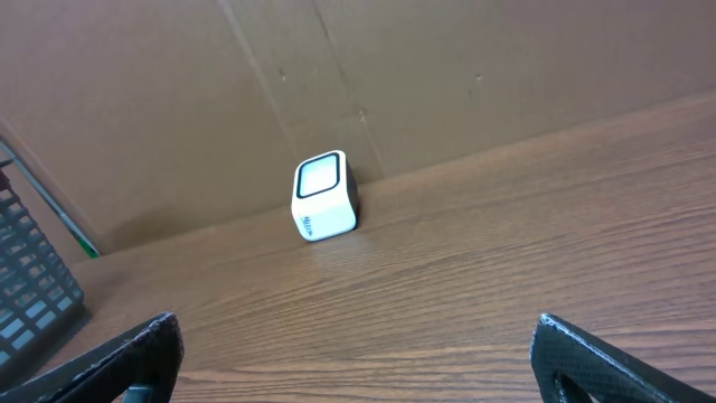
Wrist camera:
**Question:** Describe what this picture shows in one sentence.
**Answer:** A small white cube-shaped device with a square panel on top sits on a wood-grain surface against a plain brown backdrop, with part of a dark grid-patterned basket at the left and two dark gripper fingers at the bottom edge.

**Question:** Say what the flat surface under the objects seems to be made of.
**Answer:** It seems to be made of wood or a wood-effect material.

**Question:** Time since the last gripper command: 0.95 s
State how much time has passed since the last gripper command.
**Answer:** 0.95 s have passed since the last gripper command.

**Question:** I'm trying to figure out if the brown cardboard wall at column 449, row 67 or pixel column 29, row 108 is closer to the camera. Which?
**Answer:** brown cardboard wall at column 449, row 67

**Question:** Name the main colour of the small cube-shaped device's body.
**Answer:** Its body is mainly white.

